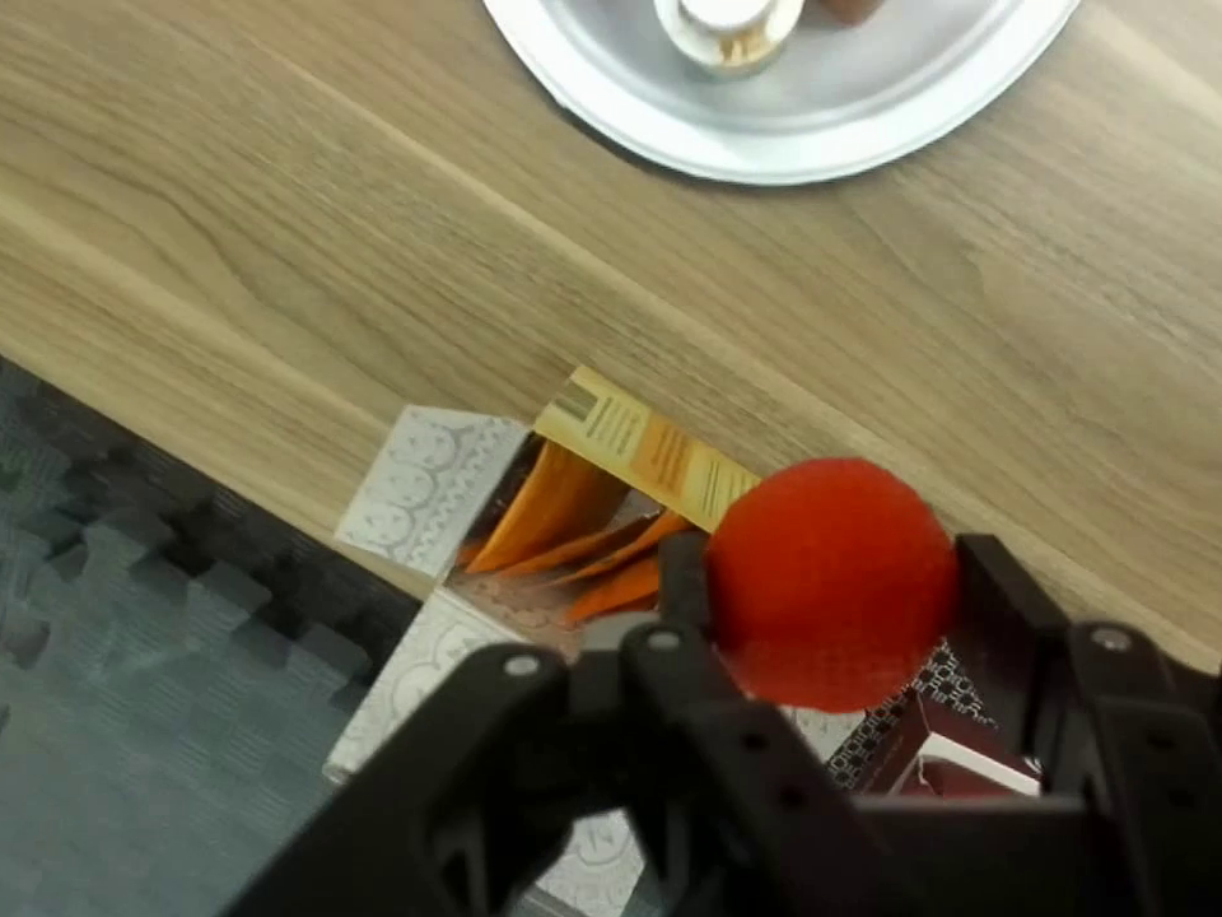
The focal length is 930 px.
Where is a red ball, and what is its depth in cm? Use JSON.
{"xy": [830, 591], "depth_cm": 14.8}
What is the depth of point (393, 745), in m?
0.102
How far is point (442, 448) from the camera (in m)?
0.296
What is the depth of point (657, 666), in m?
0.119
